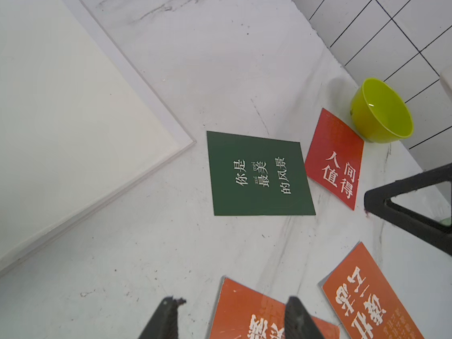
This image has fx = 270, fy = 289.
Of the green card and the lime green bowl, which has the smaller depth?
Answer: The green card.
How wide must the gripper open to fit around the green card? Report lengths in centimetres.
Answer: 9.8 cm.
